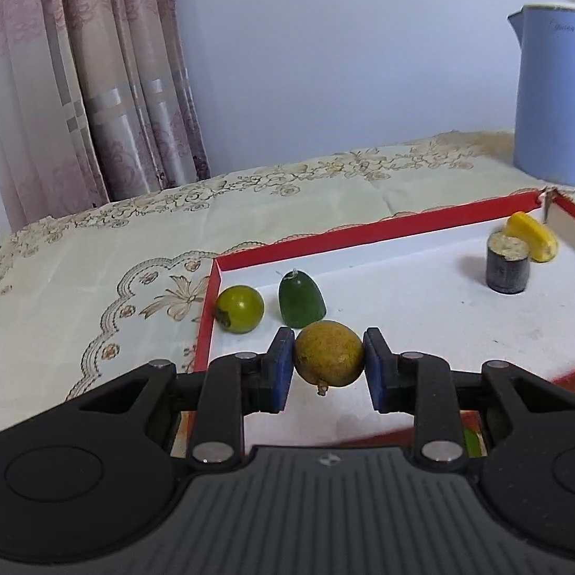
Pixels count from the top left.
Query: Would a camera move just long enough to touch the blue kettle be too short to touch the green round fruit at (240, 307)?
Result: No.
Query: If the two objects switched spots, which would shift left in the camera's view, the green round fruit at (240, 307) or the blue kettle?
Result: The blue kettle.
Query: In top-left-origin pixel coordinates, is the y of the blue kettle minus the y of the green round fruit at (240, 307) positive or negative?
Result: Negative.
Query: If the camera were pointing due south, would the green round fruit at (240, 307) be west or east of the blue kettle?
Result: East.
